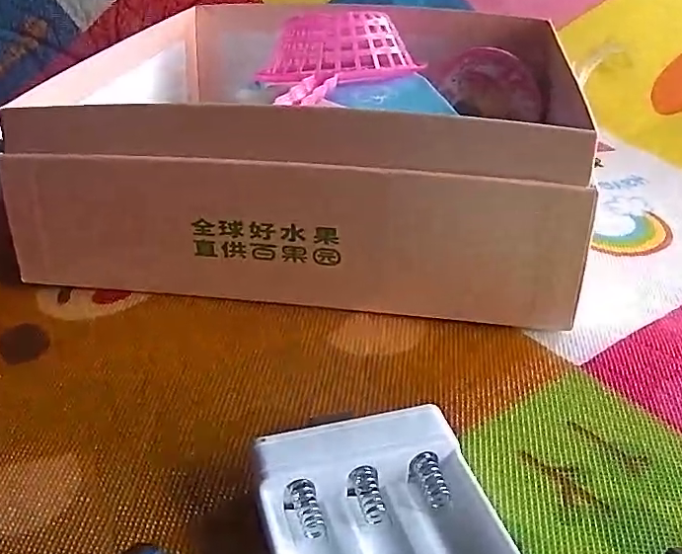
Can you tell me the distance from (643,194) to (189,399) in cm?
24.3

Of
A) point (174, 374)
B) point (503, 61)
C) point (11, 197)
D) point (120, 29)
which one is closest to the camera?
point (174, 374)

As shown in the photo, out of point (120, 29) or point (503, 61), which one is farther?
point (120, 29)

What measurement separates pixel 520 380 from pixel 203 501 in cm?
9.9

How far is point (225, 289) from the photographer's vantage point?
24.5cm

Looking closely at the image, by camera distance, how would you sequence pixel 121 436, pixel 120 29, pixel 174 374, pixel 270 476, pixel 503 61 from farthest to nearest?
pixel 120 29
pixel 503 61
pixel 174 374
pixel 121 436
pixel 270 476

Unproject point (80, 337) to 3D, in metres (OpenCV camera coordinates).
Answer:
(-0.087, 0.018, 0.234)

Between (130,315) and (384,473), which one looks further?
(130,315)

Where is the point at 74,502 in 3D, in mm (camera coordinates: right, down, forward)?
(-69, 55, 172)

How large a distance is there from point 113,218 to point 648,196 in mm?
244

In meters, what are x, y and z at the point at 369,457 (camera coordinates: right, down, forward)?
(0.006, 0.040, 0.161)

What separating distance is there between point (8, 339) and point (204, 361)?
7.5 centimetres

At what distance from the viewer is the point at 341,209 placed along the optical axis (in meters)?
0.223

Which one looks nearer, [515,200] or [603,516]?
[603,516]

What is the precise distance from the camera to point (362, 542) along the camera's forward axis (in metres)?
0.149

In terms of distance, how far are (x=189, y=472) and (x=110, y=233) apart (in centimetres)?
9.8

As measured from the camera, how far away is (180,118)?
220 mm

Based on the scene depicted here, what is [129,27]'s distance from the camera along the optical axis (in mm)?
445

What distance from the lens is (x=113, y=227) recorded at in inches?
9.52

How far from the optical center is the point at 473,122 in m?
0.204

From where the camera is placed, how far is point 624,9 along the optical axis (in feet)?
1.430

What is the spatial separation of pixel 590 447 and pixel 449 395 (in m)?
0.043

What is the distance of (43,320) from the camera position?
0.800 feet
